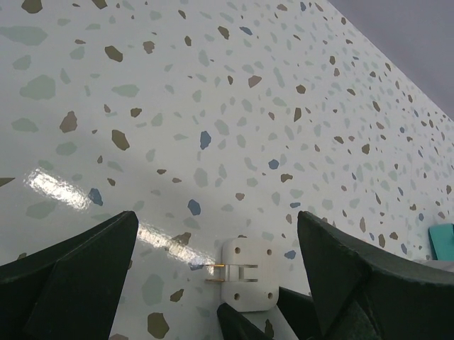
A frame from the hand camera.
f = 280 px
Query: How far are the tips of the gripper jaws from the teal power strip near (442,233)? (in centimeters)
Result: 43.7
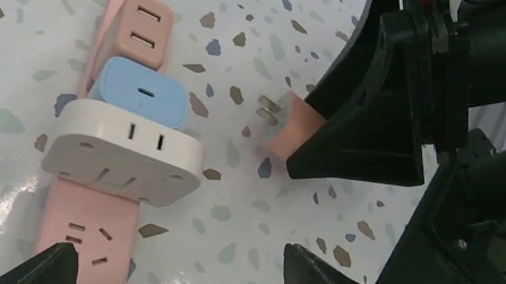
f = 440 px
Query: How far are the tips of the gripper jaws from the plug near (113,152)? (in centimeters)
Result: 5.2
